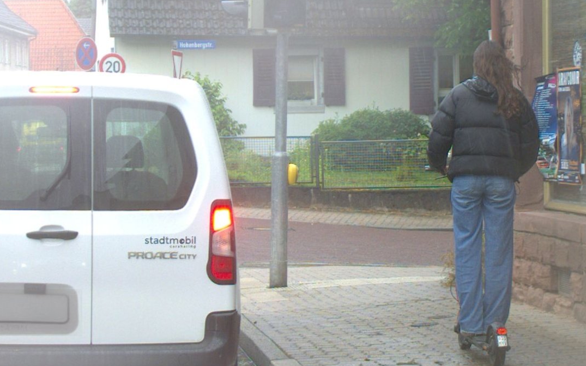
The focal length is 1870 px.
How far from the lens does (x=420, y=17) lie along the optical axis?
4176cm

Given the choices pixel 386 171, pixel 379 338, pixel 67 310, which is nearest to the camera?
pixel 67 310

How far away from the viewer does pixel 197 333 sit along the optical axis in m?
8.85

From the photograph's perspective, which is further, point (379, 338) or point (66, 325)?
point (379, 338)

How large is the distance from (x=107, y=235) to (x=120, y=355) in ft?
1.85

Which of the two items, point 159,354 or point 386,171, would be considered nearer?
point 159,354

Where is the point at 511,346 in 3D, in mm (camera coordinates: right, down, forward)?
(1217, 908, 10501)

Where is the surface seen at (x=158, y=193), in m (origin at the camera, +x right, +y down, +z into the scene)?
(-0.64, 0.05, 8.85)

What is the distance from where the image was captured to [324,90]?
138ft

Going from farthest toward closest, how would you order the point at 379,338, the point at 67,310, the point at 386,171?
the point at 386,171, the point at 379,338, the point at 67,310

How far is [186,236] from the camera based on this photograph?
884cm

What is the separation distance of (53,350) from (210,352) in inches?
29.1

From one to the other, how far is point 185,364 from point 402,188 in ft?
74.2

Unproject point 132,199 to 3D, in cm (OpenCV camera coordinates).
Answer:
(-76, 8, 880)

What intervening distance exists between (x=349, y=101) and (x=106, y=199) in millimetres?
32837

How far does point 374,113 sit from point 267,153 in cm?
410

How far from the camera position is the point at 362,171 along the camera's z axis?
3795cm

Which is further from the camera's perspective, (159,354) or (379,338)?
(379,338)

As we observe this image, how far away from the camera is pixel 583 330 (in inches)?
495

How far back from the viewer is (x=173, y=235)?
8827 mm

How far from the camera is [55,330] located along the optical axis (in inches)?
344

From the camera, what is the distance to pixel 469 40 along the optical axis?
129 feet

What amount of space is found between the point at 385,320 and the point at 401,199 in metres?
17.4
